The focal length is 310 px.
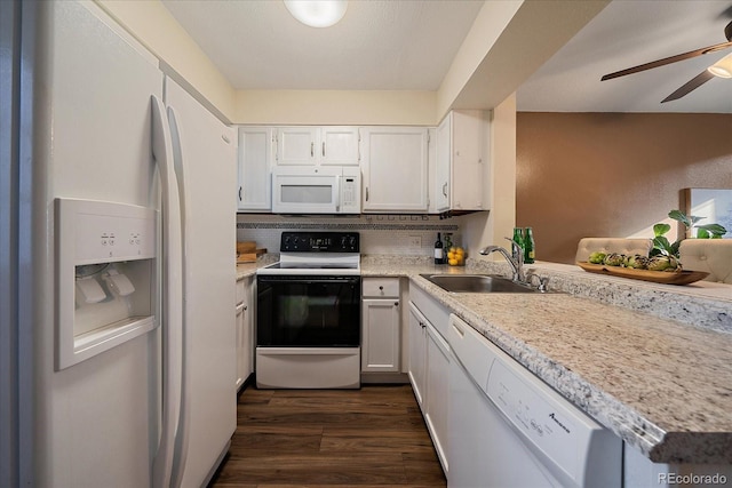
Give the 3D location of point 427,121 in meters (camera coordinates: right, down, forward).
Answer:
(0.53, -1.06, 2.69)

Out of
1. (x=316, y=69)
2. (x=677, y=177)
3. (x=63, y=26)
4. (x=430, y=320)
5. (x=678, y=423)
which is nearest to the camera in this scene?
(x=678, y=423)

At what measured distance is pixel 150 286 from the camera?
828 millimetres

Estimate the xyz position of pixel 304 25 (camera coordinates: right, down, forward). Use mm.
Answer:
(-373, -1332, 1885)

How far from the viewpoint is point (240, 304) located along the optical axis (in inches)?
81.7

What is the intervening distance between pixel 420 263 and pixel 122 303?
235 cm

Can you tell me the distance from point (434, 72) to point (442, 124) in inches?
15.3

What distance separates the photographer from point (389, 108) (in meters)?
2.70

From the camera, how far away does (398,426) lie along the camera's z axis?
72.6 inches

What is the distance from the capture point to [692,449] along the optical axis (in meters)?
0.36

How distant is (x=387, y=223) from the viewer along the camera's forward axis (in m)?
2.95

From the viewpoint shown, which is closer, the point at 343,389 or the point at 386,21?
the point at 386,21

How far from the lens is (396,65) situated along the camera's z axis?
231 cm

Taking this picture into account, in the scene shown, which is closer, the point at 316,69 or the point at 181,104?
the point at 181,104

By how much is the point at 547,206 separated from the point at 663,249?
2055 millimetres

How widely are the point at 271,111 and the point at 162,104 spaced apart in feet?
6.60

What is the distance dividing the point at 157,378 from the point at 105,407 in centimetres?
16

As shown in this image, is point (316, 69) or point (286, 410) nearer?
point (286, 410)

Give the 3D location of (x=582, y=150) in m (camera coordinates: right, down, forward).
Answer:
(2.39, -1.03, 3.41)

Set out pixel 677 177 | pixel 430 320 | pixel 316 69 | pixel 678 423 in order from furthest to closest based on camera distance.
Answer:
pixel 677 177 → pixel 316 69 → pixel 430 320 → pixel 678 423

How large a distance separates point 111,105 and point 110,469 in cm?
83

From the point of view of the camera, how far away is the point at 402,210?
2.69 metres

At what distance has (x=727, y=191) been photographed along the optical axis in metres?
3.41
